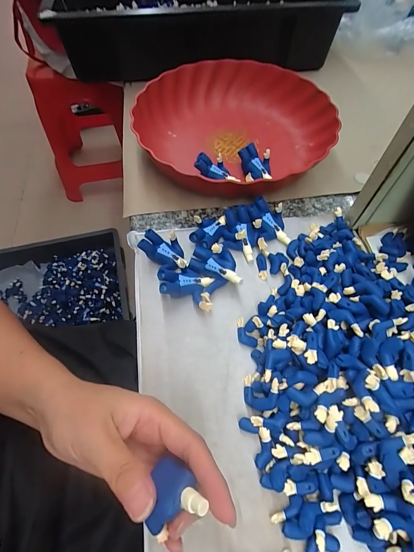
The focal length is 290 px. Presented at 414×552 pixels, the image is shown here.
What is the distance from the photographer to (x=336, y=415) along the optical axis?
0.194m

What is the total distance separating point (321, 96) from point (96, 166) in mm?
1117

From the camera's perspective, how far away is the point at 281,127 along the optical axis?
40.7 centimetres

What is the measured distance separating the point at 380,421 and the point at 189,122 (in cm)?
40.5

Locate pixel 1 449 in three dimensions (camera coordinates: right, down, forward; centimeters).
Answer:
(-17.0, 14.4, 23.6)

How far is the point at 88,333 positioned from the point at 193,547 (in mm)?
272

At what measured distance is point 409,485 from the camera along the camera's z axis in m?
0.169

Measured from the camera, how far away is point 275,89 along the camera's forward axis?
0.407 meters

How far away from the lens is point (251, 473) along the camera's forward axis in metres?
0.206

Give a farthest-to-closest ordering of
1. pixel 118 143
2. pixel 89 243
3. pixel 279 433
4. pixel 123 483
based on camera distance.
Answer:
pixel 118 143 → pixel 89 243 → pixel 279 433 → pixel 123 483

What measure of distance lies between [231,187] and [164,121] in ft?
0.564

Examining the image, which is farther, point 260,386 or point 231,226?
point 231,226

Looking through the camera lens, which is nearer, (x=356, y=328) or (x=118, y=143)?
(x=356, y=328)

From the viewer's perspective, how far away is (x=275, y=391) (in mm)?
213

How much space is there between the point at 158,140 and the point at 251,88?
162 mm

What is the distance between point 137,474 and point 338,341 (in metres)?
0.161

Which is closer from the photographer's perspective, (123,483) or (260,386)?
(123,483)

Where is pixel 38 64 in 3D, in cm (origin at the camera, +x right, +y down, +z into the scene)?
(-59.1, -74.1, 99.9)

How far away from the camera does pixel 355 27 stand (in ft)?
1.580

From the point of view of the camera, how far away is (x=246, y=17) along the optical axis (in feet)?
1.297

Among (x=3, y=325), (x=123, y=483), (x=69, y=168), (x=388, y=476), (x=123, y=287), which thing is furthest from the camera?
(x=69, y=168)

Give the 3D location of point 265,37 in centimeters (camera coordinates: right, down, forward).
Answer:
(9.3, -37.6, 45.1)

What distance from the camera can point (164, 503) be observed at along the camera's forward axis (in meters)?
0.146
